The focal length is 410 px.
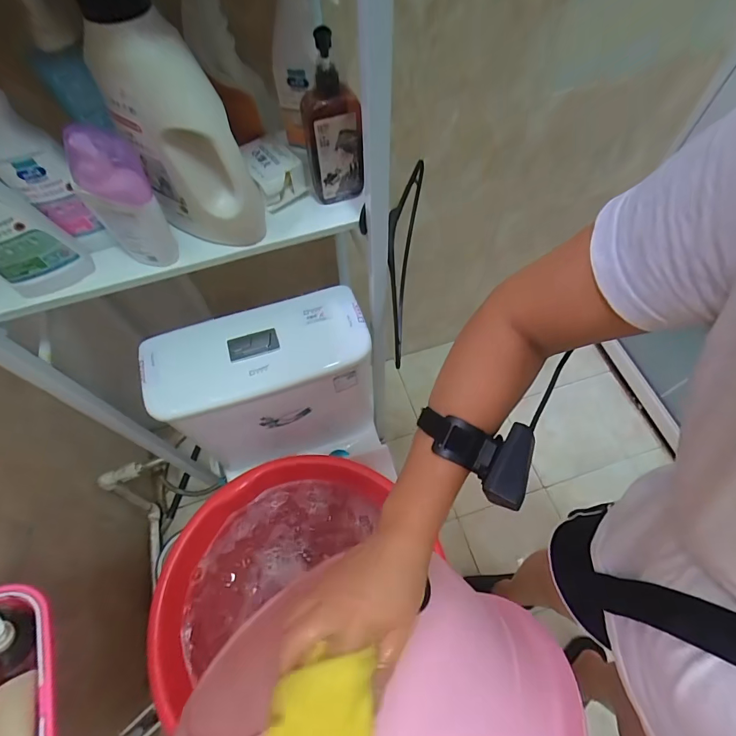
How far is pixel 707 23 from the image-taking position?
97.9 centimetres

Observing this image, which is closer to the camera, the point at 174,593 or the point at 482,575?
the point at 174,593

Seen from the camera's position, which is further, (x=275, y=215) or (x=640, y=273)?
(x=275, y=215)

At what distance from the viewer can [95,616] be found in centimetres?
96.0

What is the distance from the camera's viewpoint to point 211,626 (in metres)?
0.722

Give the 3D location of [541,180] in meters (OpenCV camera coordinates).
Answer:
(0.483, -0.521, 1.139)

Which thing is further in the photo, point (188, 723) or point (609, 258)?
point (188, 723)

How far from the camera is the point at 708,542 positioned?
0.251 m

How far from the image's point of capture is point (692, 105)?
1082 millimetres

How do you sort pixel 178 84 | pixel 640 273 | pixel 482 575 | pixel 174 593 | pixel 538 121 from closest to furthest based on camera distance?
pixel 640 273, pixel 178 84, pixel 174 593, pixel 538 121, pixel 482 575

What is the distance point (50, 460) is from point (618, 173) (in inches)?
65.35

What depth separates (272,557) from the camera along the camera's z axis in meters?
0.759

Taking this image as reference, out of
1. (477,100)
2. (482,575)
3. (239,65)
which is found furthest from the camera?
(482,575)

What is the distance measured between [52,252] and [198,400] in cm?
27.6

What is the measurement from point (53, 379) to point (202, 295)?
18.01 inches

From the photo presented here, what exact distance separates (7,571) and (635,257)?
104.1 centimetres

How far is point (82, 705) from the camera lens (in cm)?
88.1

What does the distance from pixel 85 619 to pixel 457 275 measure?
1.389 meters

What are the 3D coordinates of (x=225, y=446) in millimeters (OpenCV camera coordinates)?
(-284, 156, 816)

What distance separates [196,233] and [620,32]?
1.004 meters

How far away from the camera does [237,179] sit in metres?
0.476

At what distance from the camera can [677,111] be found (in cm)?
108.6

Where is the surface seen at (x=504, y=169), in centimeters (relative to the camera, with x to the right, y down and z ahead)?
(34.6, -50.2, 103.7)
